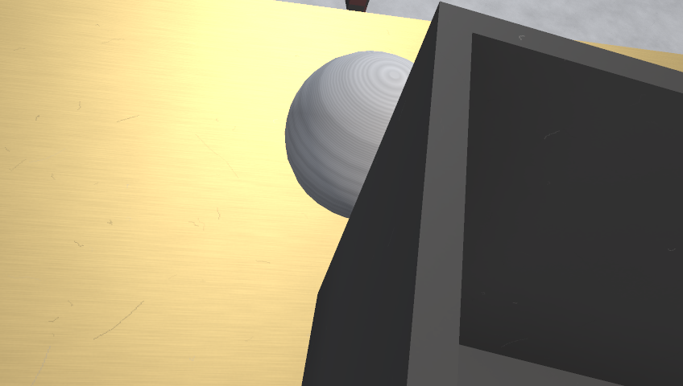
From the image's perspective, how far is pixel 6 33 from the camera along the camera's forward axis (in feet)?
1.05

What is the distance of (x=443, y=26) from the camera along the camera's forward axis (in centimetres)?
18.8

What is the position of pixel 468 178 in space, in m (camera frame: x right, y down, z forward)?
(0.032, -0.004, 0.223)

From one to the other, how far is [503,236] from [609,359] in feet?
0.23

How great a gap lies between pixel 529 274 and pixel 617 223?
3.1 centimetres

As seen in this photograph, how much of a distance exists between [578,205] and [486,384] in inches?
2.98

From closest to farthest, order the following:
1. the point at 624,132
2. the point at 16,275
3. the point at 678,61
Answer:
the point at 624,132 < the point at 16,275 < the point at 678,61

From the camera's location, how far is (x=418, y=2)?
1736 millimetres

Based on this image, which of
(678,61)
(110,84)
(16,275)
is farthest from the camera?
(678,61)

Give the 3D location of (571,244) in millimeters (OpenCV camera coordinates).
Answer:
(62, 14, 237)

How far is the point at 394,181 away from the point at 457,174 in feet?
0.10

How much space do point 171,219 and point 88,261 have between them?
3.1 centimetres

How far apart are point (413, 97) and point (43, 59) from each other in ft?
0.58

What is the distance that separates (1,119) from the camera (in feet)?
0.97

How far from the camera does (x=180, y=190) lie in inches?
11.64

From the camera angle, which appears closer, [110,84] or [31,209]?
[31,209]

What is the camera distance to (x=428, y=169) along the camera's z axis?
0.523ft

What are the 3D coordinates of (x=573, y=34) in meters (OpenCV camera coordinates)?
(0.477, -0.325, 1.799)

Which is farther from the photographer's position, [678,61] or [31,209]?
[678,61]

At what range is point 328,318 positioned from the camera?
0.24 m

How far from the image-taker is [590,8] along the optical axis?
1878 mm

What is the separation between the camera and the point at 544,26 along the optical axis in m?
1.79
